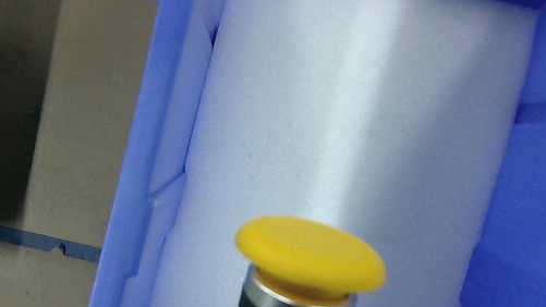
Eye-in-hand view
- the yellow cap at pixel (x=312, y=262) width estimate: 42 mm.
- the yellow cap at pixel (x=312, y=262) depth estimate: 134 mm.
